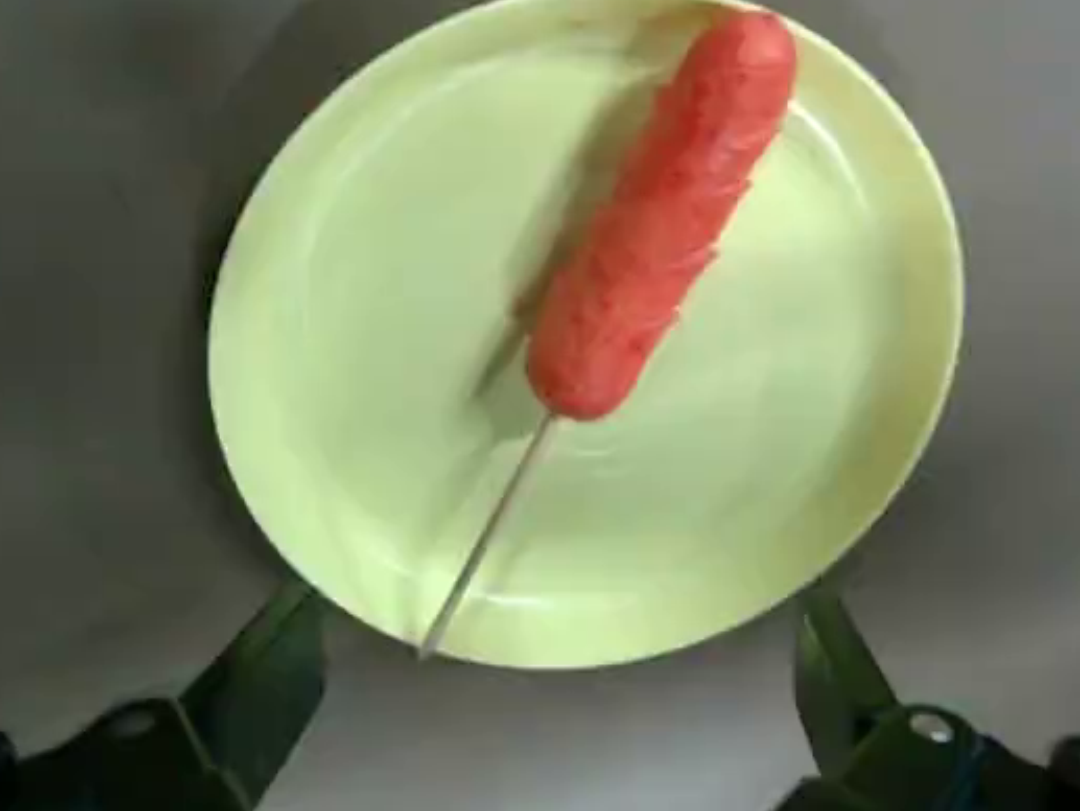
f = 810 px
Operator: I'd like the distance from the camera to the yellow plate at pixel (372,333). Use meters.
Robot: Along the camera's viewing axis, the yellow plate at pixel (372,333) is 0.193 m out.
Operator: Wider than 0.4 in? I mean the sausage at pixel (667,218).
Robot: yes
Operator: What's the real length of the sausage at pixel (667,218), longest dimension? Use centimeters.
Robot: The estimated length of the sausage at pixel (667,218) is 9.5 cm.
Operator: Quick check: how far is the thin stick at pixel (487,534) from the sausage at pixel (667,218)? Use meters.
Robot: The 3D distance between the thin stick at pixel (487,534) and the sausage at pixel (667,218) comes to 0.102 m.
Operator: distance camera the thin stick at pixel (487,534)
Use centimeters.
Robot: The z-distance from the camera to the thin stick at pixel (487,534) is 21.8 cm.
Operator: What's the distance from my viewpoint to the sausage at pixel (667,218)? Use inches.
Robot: From the viewpoint of this photo, the sausage at pixel (667,218) is 6.6 in away.
